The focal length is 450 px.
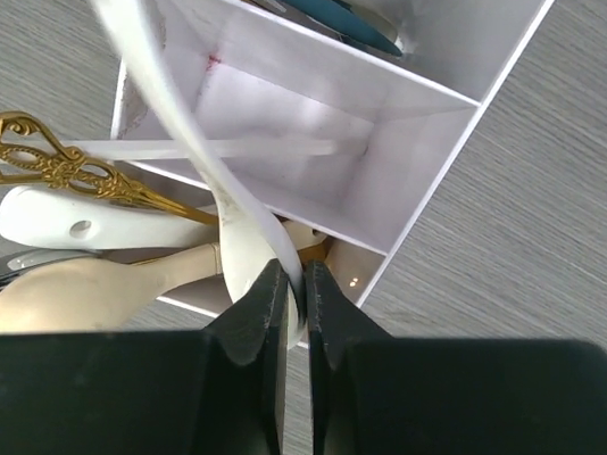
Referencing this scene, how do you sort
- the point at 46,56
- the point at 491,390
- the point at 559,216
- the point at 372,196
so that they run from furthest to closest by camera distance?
the point at 559,216
the point at 46,56
the point at 372,196
the point at 491,390

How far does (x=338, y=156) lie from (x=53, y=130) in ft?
0.462

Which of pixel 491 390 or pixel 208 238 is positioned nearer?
pixel 491 390

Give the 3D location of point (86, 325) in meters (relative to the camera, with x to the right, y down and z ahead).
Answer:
(-0.067, 0.030, 0.138)

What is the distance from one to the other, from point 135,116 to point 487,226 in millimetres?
185

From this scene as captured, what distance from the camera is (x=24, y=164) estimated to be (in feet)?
0.372

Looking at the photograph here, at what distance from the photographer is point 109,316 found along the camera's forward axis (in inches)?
5.62

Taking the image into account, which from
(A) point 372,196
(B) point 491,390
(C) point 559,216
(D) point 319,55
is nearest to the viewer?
(B) point 491,390

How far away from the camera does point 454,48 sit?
149mm

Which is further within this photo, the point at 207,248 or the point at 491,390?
the point at 207,248

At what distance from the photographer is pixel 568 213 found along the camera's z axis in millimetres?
243

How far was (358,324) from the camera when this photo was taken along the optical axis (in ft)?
0.300

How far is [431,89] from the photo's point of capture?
0.387 feet

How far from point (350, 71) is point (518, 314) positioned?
7.38 inches

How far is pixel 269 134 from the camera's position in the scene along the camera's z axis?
0.220 meters

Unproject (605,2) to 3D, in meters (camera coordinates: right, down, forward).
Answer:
(0.155, -0.116, 0.223)

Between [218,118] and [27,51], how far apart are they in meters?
0.096

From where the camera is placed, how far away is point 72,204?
5.11 inches

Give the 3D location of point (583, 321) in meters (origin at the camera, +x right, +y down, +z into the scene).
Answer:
(0.163, 0.054, 0.256)

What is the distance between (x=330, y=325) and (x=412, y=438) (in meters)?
0.058

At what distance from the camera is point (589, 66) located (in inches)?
9.00

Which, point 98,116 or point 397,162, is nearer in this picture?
point 397,162

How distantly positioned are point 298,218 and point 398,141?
5.5 cm
